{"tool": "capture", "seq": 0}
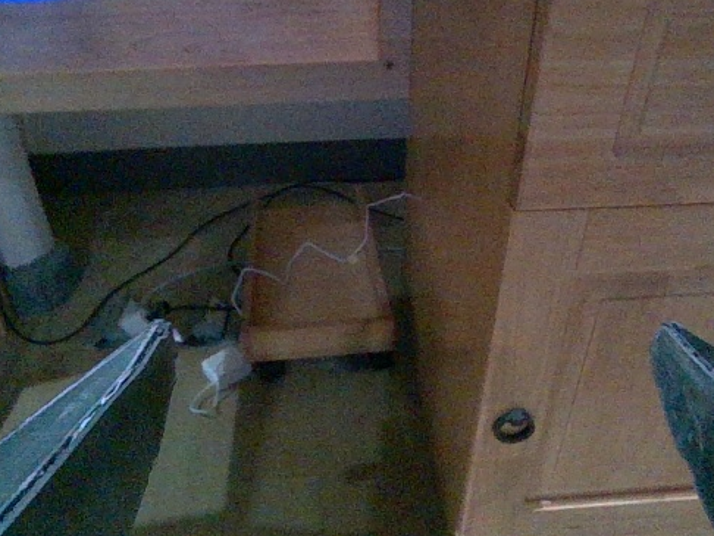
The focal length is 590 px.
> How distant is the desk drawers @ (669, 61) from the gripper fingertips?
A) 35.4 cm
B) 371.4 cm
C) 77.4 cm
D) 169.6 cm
A
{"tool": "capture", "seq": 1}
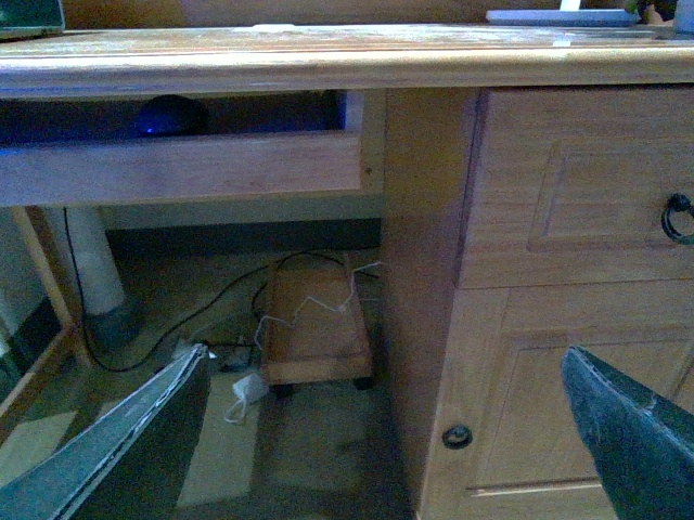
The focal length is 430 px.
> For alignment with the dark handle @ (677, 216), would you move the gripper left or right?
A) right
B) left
A
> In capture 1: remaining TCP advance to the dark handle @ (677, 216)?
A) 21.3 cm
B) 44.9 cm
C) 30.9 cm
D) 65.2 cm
C
